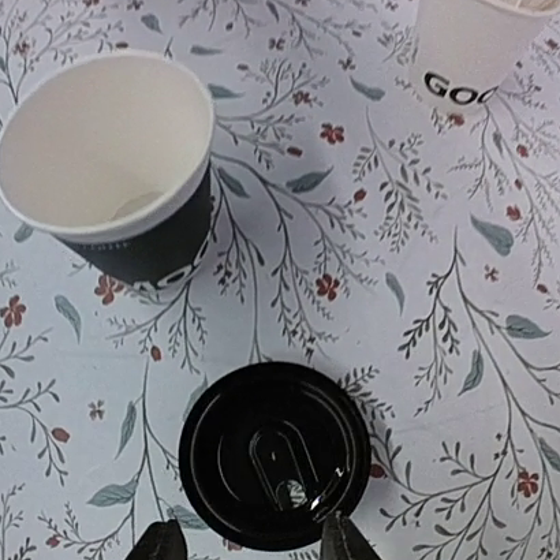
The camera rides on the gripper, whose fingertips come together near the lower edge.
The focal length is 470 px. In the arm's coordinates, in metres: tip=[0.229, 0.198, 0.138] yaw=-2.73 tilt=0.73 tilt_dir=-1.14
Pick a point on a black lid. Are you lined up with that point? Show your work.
Black lid: pixel (275, 444)
Where the gripper would land if it went straight down: (255, 482)
Error right in the image ≈ 0.010 m
Error up in the image ≈ 0.018 m
Image right, in the arm's axes = (cos(yaw), sin(yaw)) = (cos(-2.73), sin(-2.73)) = (-0.916, -0.400)
Image up, in the arm's axes = (-sin(yaw), cos(yaw)) = (0.400, -0.916)
Move = error right * image right + error up * image up = 0.010 * (-0.916, -0.400) + 0.018 * (0.400, -0.916) = (-0.002, -0.020) m
Goal = tip + move = (0.229, 0.198) + (-0.002, -0.020) = (0.227, 0.178) m
Length of the move = sqrt((-0.002)^2 + (-0.020)^2) = 0.02010 m
Lined up (within 0.02 m)? 0.02010 >= 0.02, so no
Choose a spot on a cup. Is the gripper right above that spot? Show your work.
Cup: pixel (101, 157)
Where the gripper would land if it went straight down: (255, 482)
Error right in the image ≈ -0.071 m
Error up in the image ≈ 0.155 m
Image right, in the arm's axes = (cos(yaw), sin(yaw)) = (cos(-2.73), sin(-2.73)) = (-0.916, -0.400)
Image up, in the arm's axes = (-sin(yaw), cos(yaw)) = (0.400, -0.916)
Move = error right * image right + error up * image up = -0.071 * (-0.916, -0.400) + 0.155 * (0.400, -0.916) = (0.127, -0.114) m
Goal = tip + move = (0.229, 0.198) + (0.127, -0.114) = (0.356, 0.084) m
Length of the move = sqrt(0.127^2 + (-0.114)^2) = 0.171 m
Lined up (within 0.02 m)? 0.171 >= 0.02, so no
